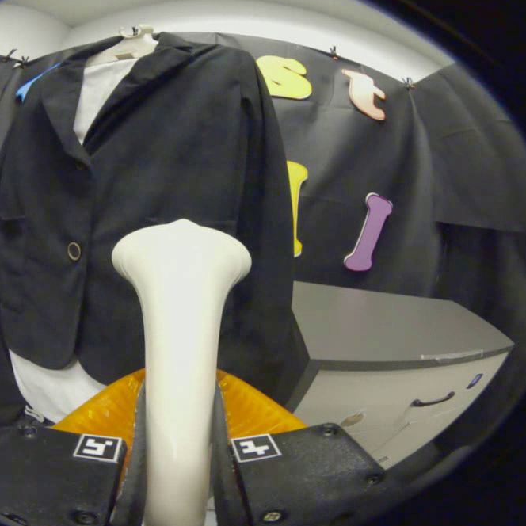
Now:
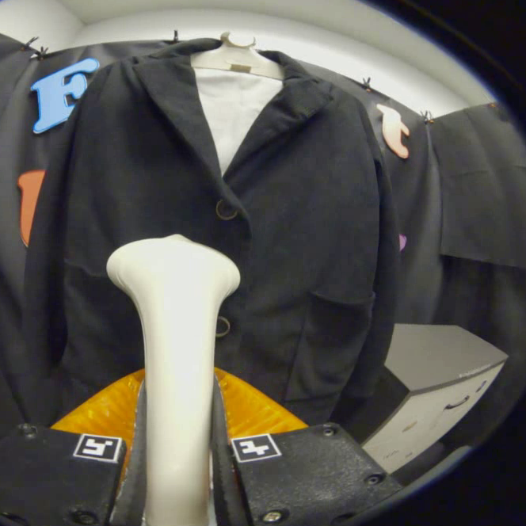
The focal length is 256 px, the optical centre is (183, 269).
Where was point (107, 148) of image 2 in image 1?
[21, 141]
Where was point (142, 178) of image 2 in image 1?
[35, 156]
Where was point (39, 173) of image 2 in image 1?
hidden
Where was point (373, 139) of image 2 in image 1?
[250, 80]
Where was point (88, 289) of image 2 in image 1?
[5, 233]
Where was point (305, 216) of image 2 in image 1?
[141, 158]
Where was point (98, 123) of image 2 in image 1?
[19, 125]
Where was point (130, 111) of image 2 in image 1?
[34, 113]
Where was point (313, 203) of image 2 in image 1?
[150, 146]
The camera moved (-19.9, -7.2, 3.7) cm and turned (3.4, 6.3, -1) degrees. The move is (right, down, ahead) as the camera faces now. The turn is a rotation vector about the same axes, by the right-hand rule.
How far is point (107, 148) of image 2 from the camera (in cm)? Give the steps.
Match in image 1: (21, 141)
Lens distortion: too large to triangulate
Depth by eye ≈ 23.1 cm
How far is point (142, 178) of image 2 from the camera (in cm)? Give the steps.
Match in image 1: (35, 156)
Lens distortion: too large to triangulate
Depth by eye ≈ 23.1 cm
